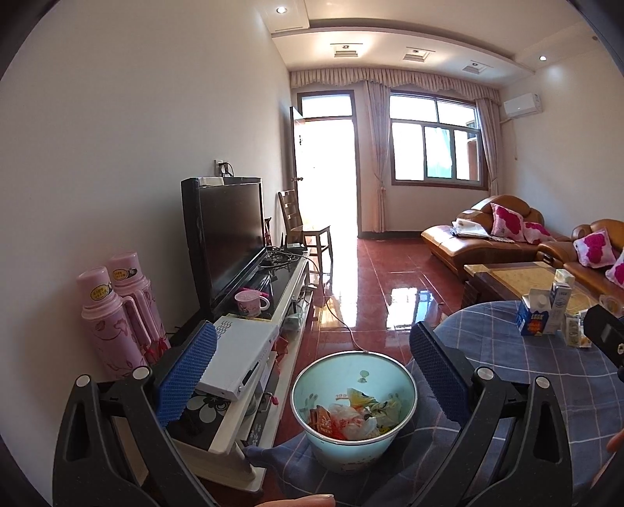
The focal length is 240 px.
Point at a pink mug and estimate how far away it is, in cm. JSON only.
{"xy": [249, 303], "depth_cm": 89.0}
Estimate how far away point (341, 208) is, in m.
3.74
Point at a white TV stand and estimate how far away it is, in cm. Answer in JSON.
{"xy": [249, 390], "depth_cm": 54.8}
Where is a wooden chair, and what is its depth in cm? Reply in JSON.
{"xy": [297, 222], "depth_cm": 281.6}
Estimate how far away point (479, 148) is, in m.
3.13
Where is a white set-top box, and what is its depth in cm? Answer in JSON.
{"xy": [239, 357], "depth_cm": 61.4}
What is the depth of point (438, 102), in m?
3.01
